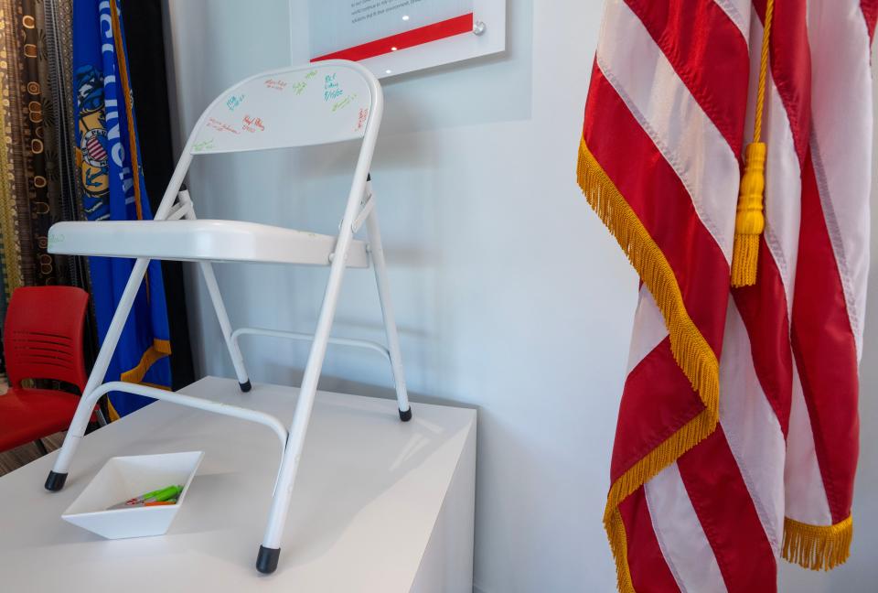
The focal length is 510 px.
For this photo, is the folding chair leg at (303, 406) or the white dish tray at (133, 486) closer to the camera? Format: JSON
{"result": "folding chair leg"}
How wide does the hand have to open to take the gold tassel at (750, 217) (cm)? Format: JSON
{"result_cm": 3.5}
Need depth of the gold tassel at (750, 217) from the camera. Measure in cm. Format: JSON
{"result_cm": 61.0}
